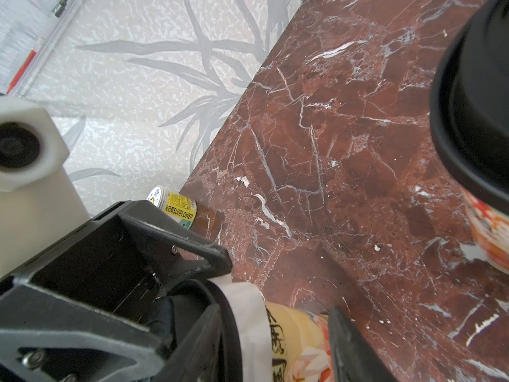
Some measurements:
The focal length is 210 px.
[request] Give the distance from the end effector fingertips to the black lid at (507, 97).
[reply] ~10.4cm
